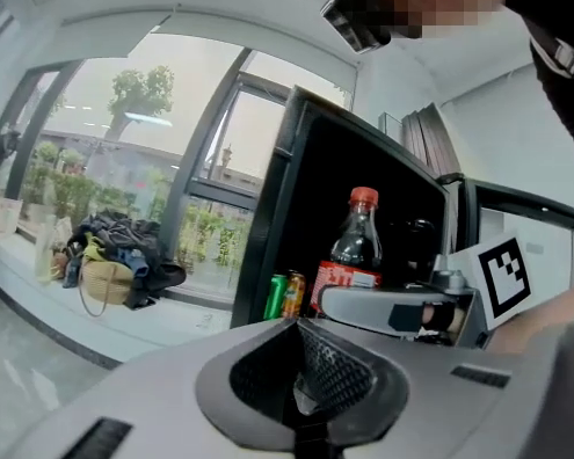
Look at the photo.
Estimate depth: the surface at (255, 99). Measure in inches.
42.8 inches
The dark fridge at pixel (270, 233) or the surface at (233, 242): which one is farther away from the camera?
the surface at (233, 242)
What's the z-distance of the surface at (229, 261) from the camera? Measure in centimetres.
100.1 centimetres
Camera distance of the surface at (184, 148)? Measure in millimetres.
953 millimetres
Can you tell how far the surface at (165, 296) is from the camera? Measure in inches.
33.3 inches
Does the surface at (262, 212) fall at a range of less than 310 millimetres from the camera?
yes
